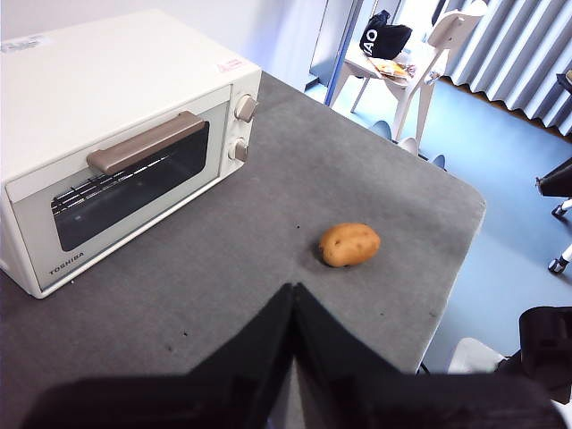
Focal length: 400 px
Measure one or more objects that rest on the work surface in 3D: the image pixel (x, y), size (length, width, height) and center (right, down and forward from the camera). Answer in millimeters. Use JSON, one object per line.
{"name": "brown potato", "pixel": [346, 243], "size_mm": [84, 50, 56], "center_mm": [91, 53, 599]}

